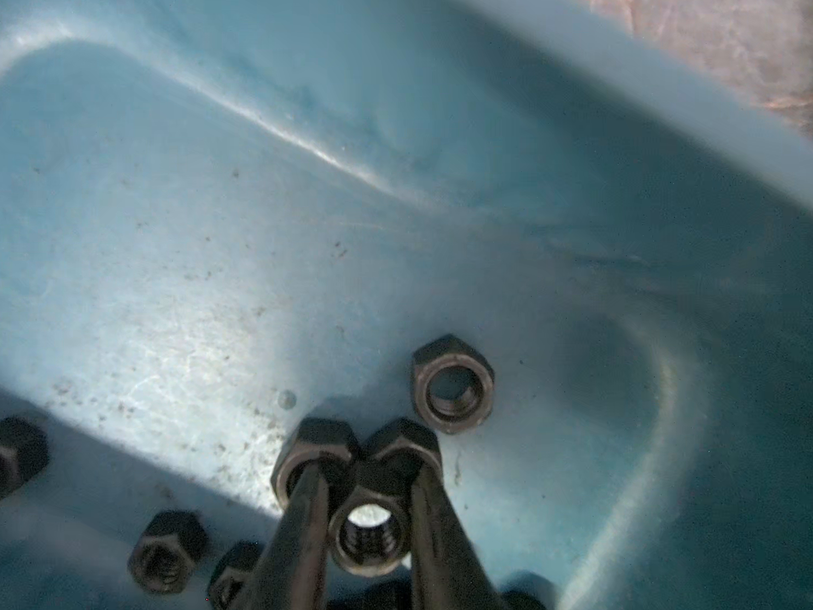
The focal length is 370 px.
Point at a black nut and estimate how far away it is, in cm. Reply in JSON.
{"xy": [170, 546], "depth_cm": 10.4}
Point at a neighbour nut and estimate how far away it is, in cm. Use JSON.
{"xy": [367, 533], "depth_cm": 9.1}
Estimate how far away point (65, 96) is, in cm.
9.2
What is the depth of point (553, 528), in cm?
11.0
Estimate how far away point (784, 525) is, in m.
0.081
